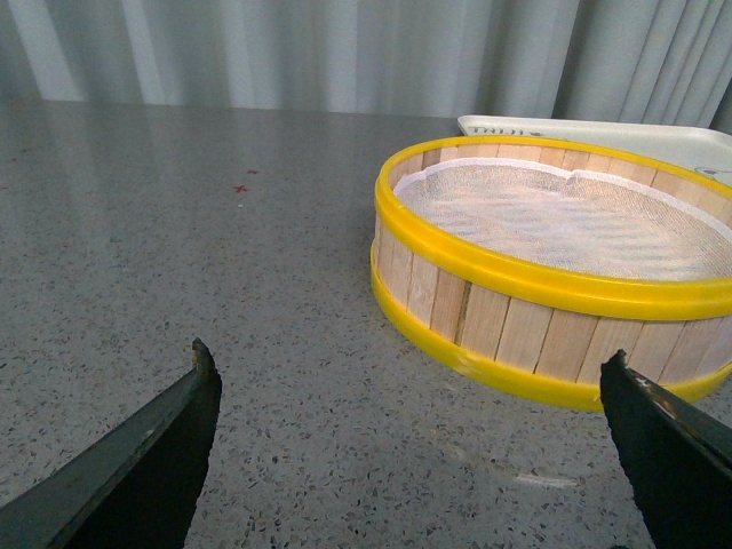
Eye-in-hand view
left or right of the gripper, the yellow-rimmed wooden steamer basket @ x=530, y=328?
right

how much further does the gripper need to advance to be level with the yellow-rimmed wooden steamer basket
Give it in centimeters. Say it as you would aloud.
eight centimetres

